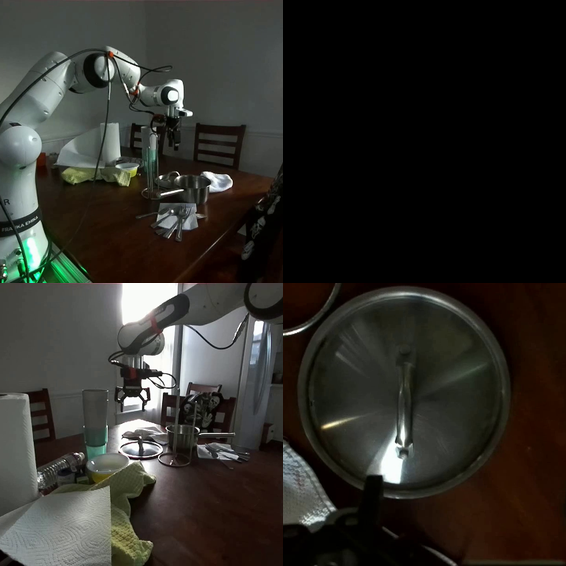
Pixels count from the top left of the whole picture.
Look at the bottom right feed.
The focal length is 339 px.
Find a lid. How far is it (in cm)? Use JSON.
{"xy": [452, 405], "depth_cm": 31.6}
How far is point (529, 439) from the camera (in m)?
0.33
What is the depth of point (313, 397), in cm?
31.4
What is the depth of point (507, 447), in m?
0.33
